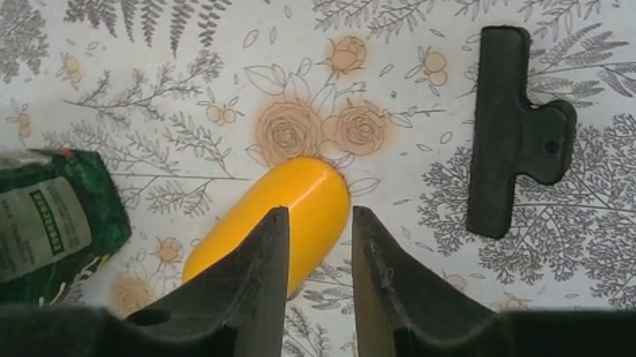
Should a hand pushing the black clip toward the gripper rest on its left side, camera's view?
No
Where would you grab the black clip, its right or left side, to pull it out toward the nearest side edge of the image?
Right
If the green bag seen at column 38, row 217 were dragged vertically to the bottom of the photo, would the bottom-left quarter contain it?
Yes
